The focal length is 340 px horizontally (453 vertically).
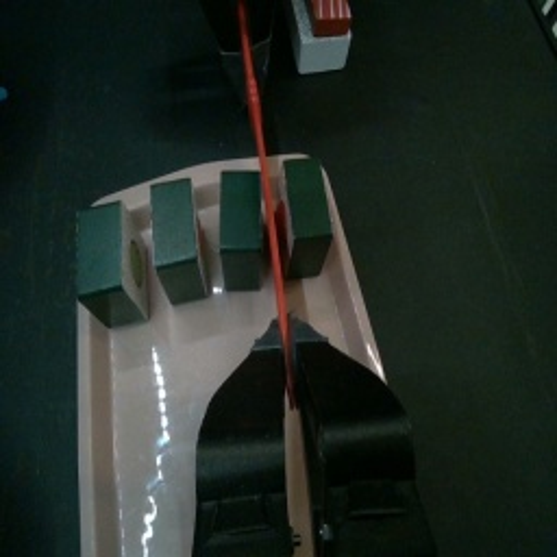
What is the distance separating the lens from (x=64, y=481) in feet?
0.540

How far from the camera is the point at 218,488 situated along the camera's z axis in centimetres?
7.0

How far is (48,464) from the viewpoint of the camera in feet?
0.547

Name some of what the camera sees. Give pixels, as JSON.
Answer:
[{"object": "pink tray", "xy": [131, 403]}, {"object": "sushi roll", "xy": [246, 229]}, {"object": "blade", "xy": [266, 186]}]

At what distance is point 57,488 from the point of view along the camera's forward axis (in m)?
0.164
